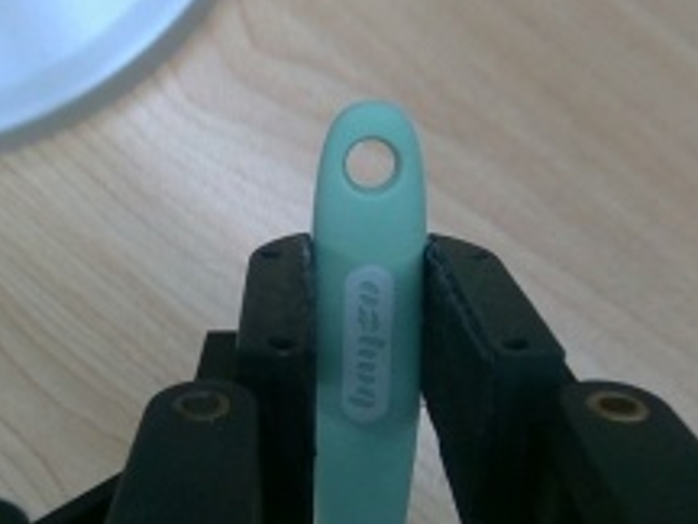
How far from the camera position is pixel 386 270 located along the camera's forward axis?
98 mm

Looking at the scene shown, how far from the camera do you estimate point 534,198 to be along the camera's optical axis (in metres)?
0.20

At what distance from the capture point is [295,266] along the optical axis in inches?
3.74

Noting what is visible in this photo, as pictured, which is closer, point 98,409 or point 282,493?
point 282,493

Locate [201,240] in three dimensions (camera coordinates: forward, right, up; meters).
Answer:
(0.192, -0.041, 0.006)

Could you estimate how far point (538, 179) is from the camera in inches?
7.99

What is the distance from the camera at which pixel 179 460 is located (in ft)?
0.20

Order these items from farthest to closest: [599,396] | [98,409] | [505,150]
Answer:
[505,150], [98,409], [599,396]

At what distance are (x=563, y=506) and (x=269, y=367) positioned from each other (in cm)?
3.3

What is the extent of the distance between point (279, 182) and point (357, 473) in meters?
0.11

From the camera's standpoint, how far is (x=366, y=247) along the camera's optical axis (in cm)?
9.7

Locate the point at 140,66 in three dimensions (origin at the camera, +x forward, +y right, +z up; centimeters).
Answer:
(19.3, -5.9, 5.5)

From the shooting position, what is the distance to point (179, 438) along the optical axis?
2.53 inches

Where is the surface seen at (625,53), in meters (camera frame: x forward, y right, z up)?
(0.212, 0.082, 0.062)

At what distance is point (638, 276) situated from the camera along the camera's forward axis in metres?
0.20

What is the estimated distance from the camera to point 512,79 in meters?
0.21

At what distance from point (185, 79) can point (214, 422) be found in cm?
15.3

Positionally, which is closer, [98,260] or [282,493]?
[282,493]

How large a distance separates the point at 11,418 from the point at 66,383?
0.02 metres

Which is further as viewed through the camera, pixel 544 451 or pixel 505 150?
pixel 505 150

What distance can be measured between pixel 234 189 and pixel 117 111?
41 mm

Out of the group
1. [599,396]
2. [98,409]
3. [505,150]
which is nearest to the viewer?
[599,396]

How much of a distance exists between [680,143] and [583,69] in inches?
1.39
